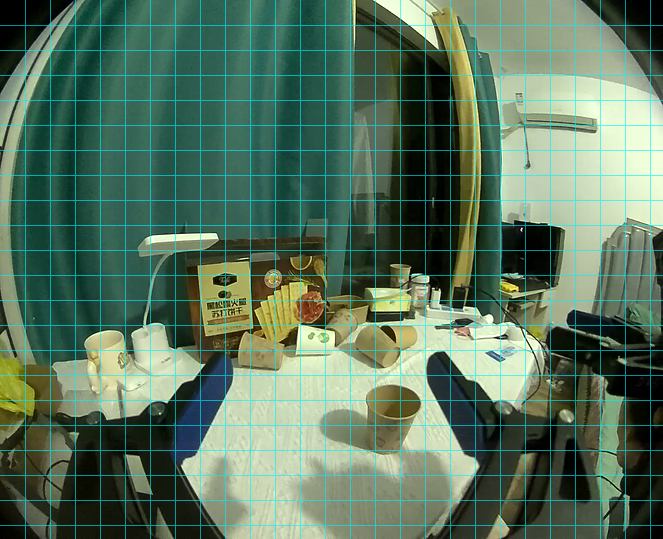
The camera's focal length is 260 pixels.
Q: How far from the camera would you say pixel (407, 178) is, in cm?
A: 134 cm
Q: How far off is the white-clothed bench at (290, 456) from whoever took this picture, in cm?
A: 28 cm
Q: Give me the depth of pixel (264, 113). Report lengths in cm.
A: 54 cm
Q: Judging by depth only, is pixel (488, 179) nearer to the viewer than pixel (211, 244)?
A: no
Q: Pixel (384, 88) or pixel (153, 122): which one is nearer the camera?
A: pixel (153, 122)
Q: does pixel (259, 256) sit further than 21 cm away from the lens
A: yes
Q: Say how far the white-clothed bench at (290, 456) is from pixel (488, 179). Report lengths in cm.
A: 137 cm
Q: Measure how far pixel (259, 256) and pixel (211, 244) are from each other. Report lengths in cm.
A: 11 cm
